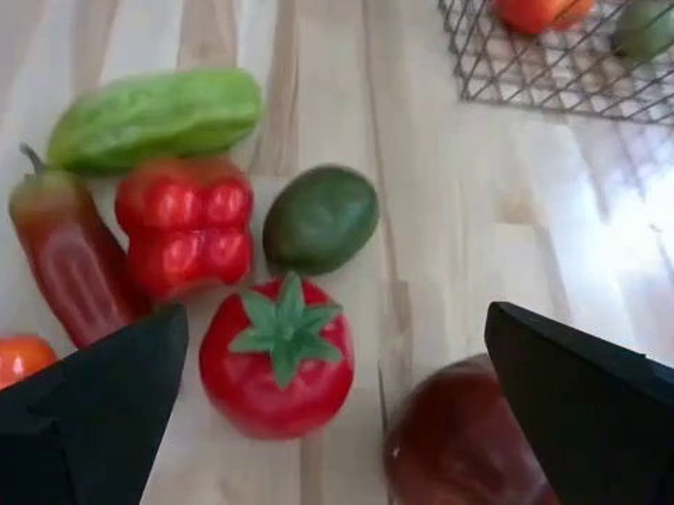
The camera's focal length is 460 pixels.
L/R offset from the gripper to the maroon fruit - right 50 millimeters
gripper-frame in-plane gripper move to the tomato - left 21 millimeters / down 44 millimeters
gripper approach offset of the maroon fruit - 43 millimeters
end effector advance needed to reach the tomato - 53 millimeters
